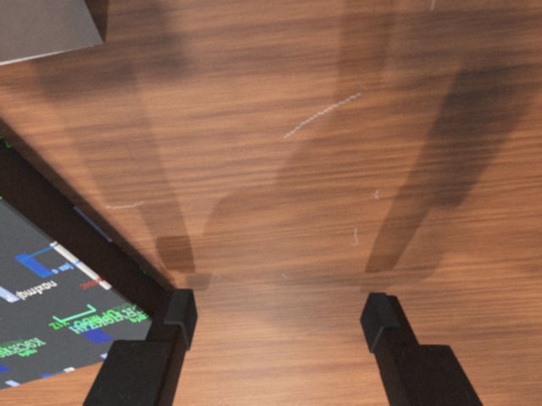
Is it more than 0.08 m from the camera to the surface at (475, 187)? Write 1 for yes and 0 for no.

1

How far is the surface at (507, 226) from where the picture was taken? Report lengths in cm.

13.1 cm

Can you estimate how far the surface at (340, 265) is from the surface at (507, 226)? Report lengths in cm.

8.2 cm

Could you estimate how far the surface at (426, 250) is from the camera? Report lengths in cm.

14.0 cm

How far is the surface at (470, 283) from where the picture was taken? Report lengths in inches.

6.2 in

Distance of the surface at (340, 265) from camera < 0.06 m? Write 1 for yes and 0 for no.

0

